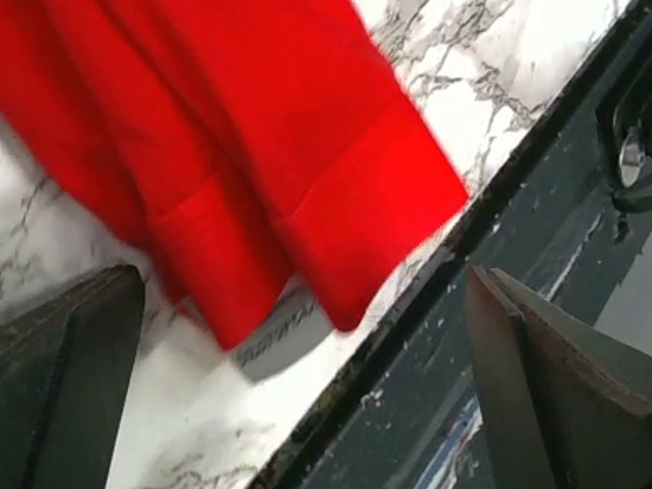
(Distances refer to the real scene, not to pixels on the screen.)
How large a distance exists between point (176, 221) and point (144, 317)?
3.5 cm

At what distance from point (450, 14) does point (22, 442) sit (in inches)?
7.42

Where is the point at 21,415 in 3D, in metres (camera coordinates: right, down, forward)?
(-0.043, 0.024, 0.094)

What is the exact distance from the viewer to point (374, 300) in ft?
0.74

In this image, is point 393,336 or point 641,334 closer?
point 393,336

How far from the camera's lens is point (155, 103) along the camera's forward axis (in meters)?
0.13

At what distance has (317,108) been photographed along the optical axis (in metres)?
0.15

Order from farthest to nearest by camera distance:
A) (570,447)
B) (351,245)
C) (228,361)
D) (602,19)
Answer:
(602,19), (228,361), (351,245), (570,447)

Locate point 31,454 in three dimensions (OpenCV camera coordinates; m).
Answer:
(-0.043, 0.030, 0.098)

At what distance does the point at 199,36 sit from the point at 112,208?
4.1 cm

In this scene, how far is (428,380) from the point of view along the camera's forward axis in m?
0.26

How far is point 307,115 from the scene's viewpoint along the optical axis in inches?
5.74

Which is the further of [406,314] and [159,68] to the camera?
[406,314]

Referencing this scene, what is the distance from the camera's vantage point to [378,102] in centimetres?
15.9

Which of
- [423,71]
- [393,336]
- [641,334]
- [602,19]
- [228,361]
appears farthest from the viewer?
[641,334]

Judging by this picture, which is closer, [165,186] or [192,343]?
[165,186]

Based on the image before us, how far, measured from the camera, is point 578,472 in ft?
0.28

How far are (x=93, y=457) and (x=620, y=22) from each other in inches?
12.60

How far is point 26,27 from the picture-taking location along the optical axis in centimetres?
12.0

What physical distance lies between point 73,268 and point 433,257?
0.481 feet

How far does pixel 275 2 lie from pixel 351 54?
23 mm

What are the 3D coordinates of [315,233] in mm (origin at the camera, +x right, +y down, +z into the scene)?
(-2, -3, 149)

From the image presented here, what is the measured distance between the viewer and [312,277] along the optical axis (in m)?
0.15
